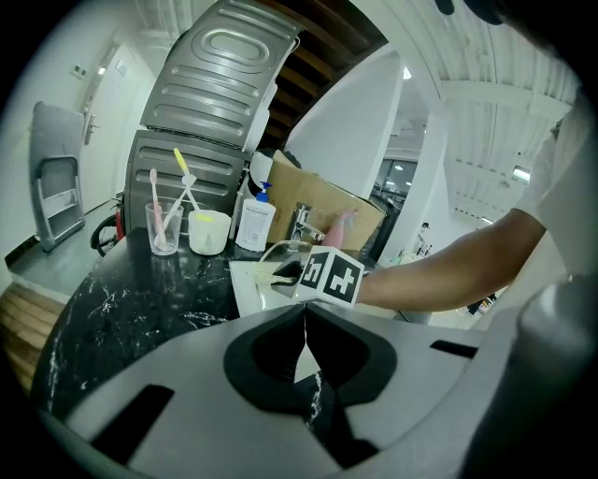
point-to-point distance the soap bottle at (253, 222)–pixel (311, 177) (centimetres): 29
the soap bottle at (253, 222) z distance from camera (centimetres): 38
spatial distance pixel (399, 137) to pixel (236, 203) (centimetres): 635
